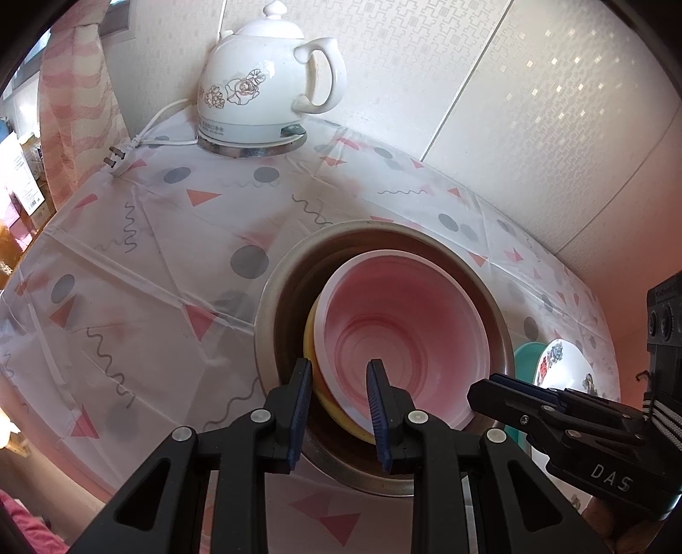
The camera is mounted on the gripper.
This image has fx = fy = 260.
Query: What's the spatial distance between pixel [208, 343] and the pink bowl at [400, 323]? Answer in meters. Just the number.
Result: 0.133
Query: Estimate how far the metal basin at [272, 298] lies from pixel [522, 396] in the physical scene. Answer in meters. Just the number.
Result: 0.141
Query: What distance separates the pink bowl at [400, 323] from the camera? Answer in meters. Just the number.
Result: 0.182
